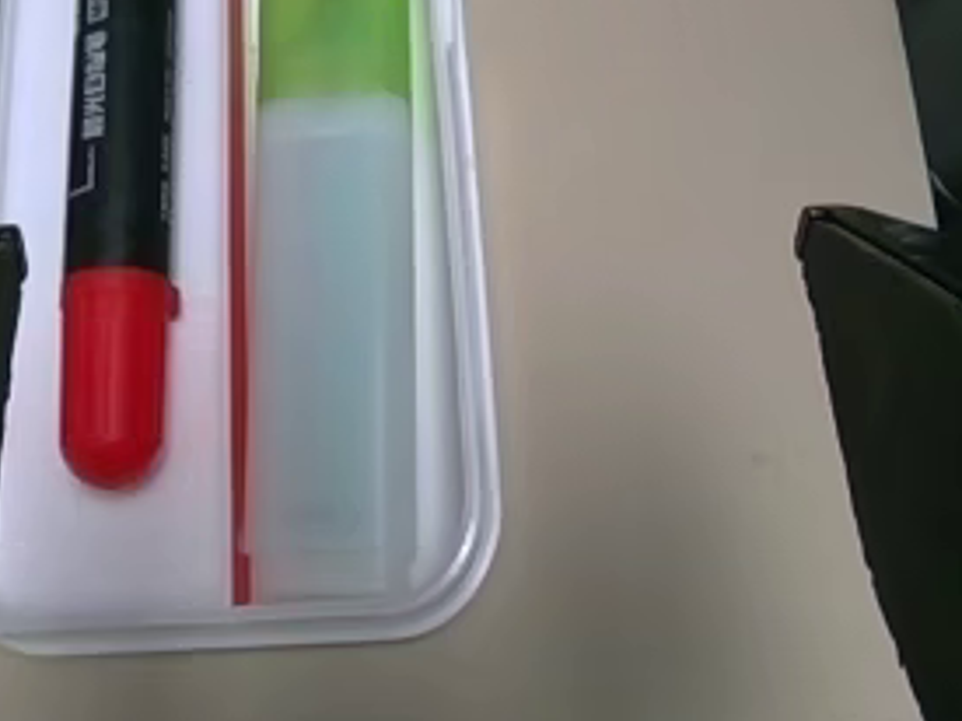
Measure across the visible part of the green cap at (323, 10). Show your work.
Actual size ≈ 2.6 cm
Opposite edges: (260, 13), (407, 8)
Size in the image = √((407 − 260)² + (13 − 8)²) = 147 px
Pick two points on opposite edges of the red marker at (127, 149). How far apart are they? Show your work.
Actual size ≈ 1.7 cm
Opposite edges: (71, 148), (169, 151)
Size in the image = √((169 − 71)² + (151 − 148)²) = 98 px
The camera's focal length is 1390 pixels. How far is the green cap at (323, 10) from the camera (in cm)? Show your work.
Depth = focal length × actual size ÷ size in the image = 1390 × 2.6 ÷ 147 = 24.6 cm
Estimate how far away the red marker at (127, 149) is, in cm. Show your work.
Depth = focal length × actual size ÷ size in the image = 1390 × 1.7 ÷ 98 = 24.1 cm
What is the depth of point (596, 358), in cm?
21.8
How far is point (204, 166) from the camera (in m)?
0.241
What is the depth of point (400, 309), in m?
0.223
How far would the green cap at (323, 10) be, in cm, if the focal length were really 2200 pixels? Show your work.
Depth = focal length × actual size ÷ size in the image = 2200 × 2.6 ÷ 147 = 38.9 cm
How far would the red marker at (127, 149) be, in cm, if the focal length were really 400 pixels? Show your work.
Depth = focal length × actual size ÷ size in the image = 400 × 1.7 ÷ 98 = 6.9 cm
